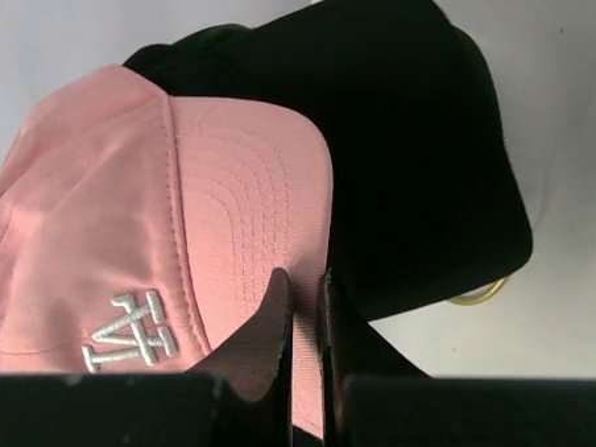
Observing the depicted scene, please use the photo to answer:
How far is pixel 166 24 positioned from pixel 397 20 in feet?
1.496

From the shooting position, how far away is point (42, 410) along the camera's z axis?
3.4 centimetres

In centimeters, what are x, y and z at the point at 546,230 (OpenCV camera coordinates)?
(13.5, 0.4, 27.6)

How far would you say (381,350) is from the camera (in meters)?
0.087

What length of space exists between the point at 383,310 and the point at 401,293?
0.58 inches

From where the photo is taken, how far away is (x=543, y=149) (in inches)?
10.72

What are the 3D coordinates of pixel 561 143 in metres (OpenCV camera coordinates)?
(0.136, -0.042, 0.261)

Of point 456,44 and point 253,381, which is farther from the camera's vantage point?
point 456,44

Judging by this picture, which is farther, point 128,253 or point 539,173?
point 539,173

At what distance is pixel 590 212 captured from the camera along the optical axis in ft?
0.814

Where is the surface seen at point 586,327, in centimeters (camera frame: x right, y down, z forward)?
(14.6, 5.3, 25.6)

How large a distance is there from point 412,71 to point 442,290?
9.8 cm

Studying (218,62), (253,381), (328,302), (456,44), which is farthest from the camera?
(218,62)

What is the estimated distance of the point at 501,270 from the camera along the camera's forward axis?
0.720 feet

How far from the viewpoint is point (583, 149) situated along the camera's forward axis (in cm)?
24.8

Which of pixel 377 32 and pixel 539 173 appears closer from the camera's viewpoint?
pixel 377 32

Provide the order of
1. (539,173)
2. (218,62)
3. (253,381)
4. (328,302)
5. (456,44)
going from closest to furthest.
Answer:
1. (253,381)
2. (328,302)
3. (456,44)
4. (218,62)
5. (539,173)

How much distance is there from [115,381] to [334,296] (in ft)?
0.274

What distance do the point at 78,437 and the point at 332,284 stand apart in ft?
0.312

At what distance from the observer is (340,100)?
20.6 centimetres

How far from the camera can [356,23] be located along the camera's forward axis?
0.206m

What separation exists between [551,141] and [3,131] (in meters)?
0.584

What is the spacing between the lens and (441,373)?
388 millimetres
